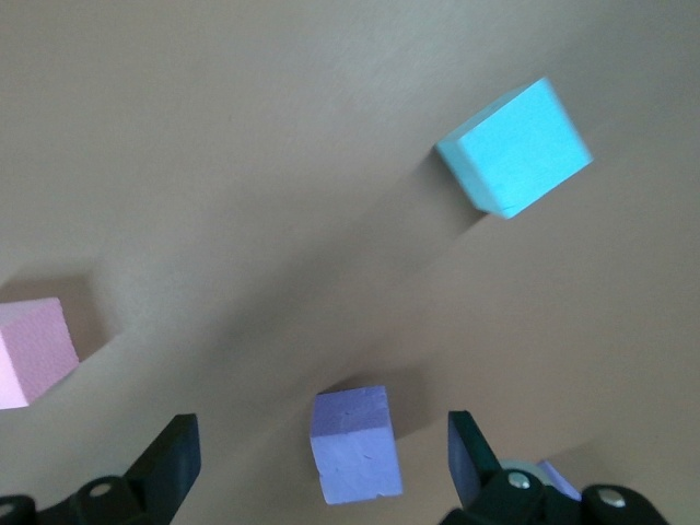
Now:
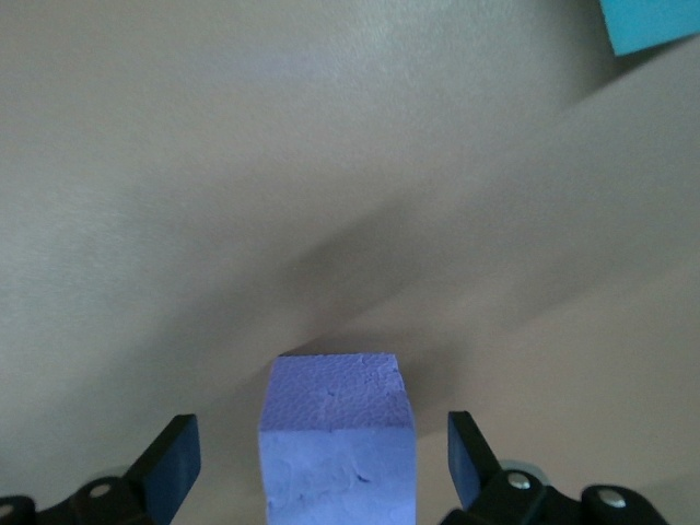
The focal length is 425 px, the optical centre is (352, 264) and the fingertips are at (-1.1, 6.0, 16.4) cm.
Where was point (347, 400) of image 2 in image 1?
[355, 416]
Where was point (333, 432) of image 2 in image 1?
[348, 434]
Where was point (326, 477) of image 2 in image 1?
[348, 458]
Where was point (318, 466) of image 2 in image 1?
[343, 453]
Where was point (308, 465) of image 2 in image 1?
[338, 453]
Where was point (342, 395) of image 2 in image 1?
[353, 413]
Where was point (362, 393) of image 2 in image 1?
[363, 411]
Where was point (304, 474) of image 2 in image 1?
[336, 457]
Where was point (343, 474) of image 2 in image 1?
[357, 455]
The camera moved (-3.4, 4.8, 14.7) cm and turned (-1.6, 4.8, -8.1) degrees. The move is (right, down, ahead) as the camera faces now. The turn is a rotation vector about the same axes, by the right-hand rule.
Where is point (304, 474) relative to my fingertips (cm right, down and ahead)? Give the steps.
Match in image 1: (336, 457)
Lens distortion: small
With the camera's turn undone = (336, 457) rotated by (1.6, -4.8, 8.1) degrees = (274, 438)
Parallax in y = 438 - 474 = -36 px
Pixels from centre = 438 - 264 = 174 px
Depth = (focal length * move down - pixels from centre * move ahead) / parallax = (425 * 4.8 - 174 * 14.7) / (-36) = (2040 - 2557.8) / (-36) = -517.8 / (-36) = 14.4 cm
Right of the camera = (x - centre x) * depth / focal length = (304 - 352) * 14.4 / 425 = -1.6 cm
Down from the camera = (y - centre y) * depth / focal length = (474 - 264) * 14.4 / 425 = 7.1 cm
From the fingertips = (right, down, depth) - fingertips = (-1.6, 7.1, 14.4) - (-1.1, 6.0, 16.4) = (-0.5, 1.1, -2.0) cm
Between the fingers? yes
